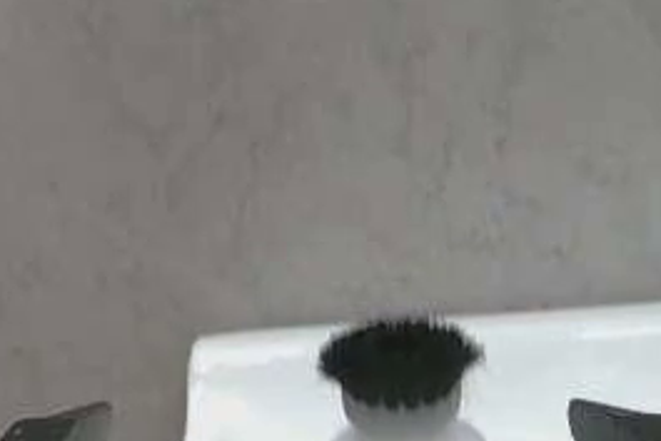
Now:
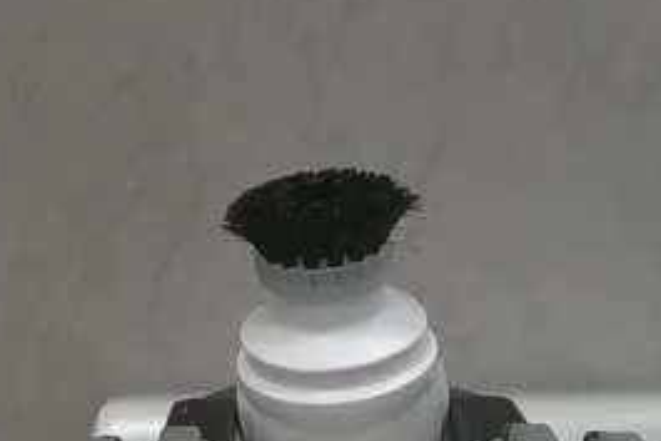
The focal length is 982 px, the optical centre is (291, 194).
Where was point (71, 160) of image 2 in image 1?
[148, 92]
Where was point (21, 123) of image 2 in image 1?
[96, 57]
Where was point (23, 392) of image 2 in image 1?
[113, 335]
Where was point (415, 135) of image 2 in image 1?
[494, 39]
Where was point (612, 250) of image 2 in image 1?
out of view
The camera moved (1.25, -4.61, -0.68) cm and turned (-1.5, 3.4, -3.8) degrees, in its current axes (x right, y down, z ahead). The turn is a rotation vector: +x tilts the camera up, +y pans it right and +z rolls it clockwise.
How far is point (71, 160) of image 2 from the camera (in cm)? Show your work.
Same point in image 1: (148, 92)
Lens distortion: small
With the camera's turn undone = (148, 92) rotated by (1.5, -3.4, 3.8) degrees = (95, 53)
Parallax in y = 53 - 160 = -107 px
Pixels from centre = 53 - 194 = -141 px
Depth = (focal length * move down - pixels from centre * move ahead) / parallax = (982 * (-4.61) - (-141) * (-0.68)) / (-107) = (-4527.02 - 95.88) / (-107) = -4622.9 / (-107) = 43.2 cm
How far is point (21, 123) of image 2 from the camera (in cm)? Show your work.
Same point in image 1: (96, 57)
Lens distortion: small
With the camera's turn undone = (96, 57) rotated by (1.5, -3.4, 3.8) degrees = (44, 14)
Parallax in y = 14 - 123 = -109 px
Pixels from centre = 14 - 194 = -180 px
Depth = (focal length * move down - pixels from centre * move ahead) / parallax = (982 * (-4.61) - (-180) * (-0.68)) / (-109) = (-4527.02 - 122.4) / (-109) = -4649.42 / (-109) = 42.7 cm
